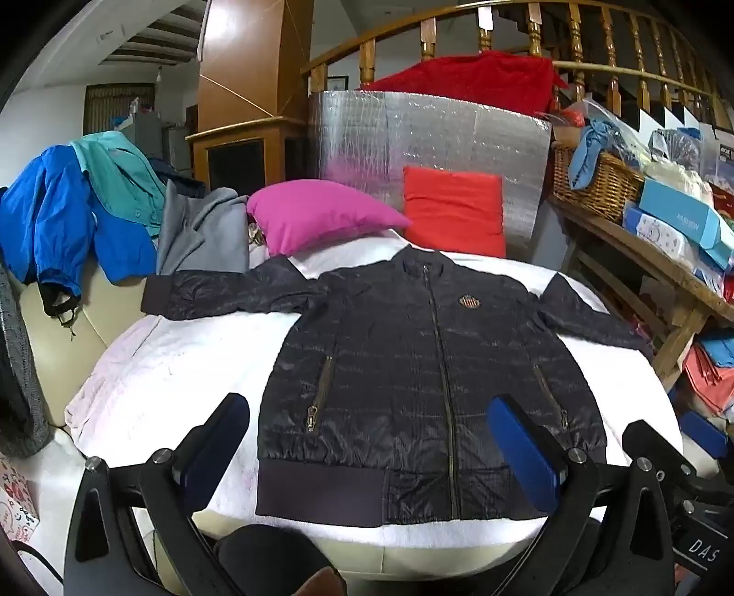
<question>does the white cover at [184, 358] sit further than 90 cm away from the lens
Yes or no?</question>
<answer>No.</answer>
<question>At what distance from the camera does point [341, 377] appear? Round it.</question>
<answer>38 cm.</answer>
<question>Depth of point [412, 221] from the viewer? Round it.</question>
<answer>103 cm.</answer>
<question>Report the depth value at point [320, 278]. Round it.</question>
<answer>66 cm.</answer>
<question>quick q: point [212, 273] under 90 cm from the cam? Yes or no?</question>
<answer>Yes.</answer>
